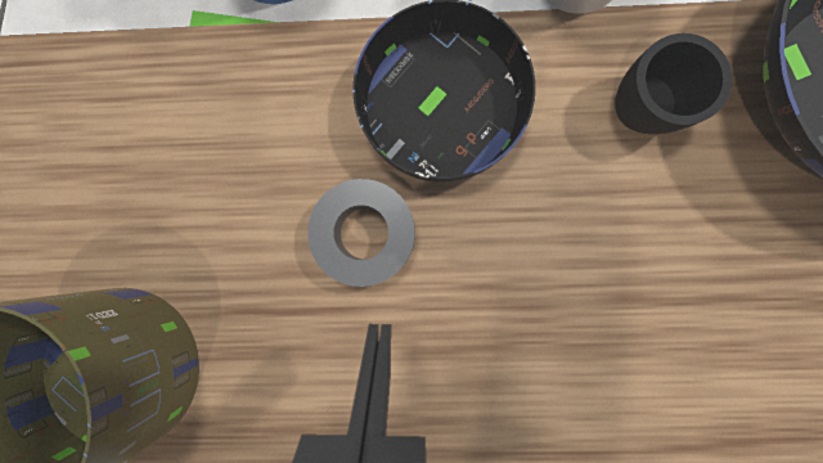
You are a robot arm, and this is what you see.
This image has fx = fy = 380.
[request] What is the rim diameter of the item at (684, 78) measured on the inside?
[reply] 3.9 centimeters.
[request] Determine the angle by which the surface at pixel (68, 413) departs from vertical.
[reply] 90°.
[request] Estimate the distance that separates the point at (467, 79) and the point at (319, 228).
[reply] 13.0 centimeters.
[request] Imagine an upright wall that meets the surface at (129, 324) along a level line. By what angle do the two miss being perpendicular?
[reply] 89°.
